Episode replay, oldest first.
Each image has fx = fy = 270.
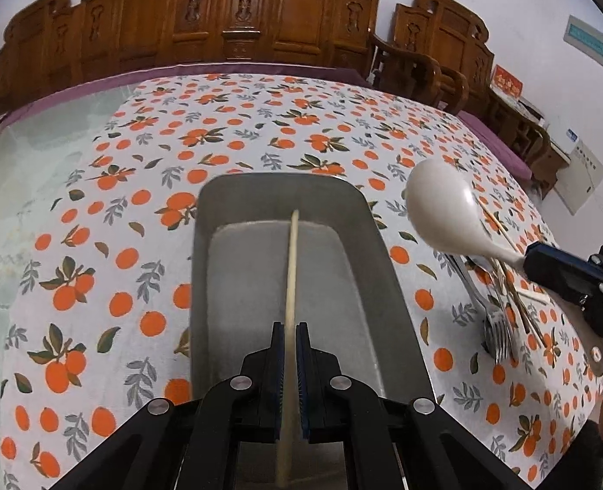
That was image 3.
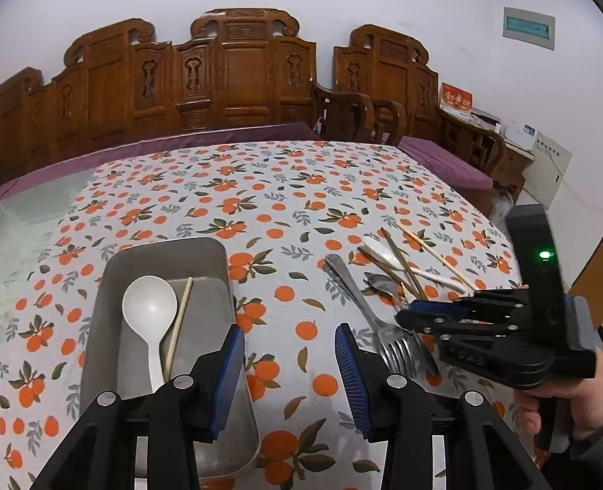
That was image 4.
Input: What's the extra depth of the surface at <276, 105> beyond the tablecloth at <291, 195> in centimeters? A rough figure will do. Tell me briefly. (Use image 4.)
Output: 73 cm more distance.
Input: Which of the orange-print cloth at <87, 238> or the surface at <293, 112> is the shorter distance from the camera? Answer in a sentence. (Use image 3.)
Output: It looks like the orange-print cloth at <87, 238> is nearer.
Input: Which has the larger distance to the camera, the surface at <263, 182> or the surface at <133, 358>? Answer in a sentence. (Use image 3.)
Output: My answer is the surface at <263, 182>.
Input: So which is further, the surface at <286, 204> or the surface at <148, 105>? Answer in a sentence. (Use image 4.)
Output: That's the surface at <148, 105>.
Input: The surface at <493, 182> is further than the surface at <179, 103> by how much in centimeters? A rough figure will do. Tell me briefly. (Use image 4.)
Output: About 20 cm.
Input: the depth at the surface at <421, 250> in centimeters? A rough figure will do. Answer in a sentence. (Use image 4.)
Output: The depth is 36 cm.
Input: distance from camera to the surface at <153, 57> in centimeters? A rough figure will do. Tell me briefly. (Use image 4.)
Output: Maybe 89 cm.
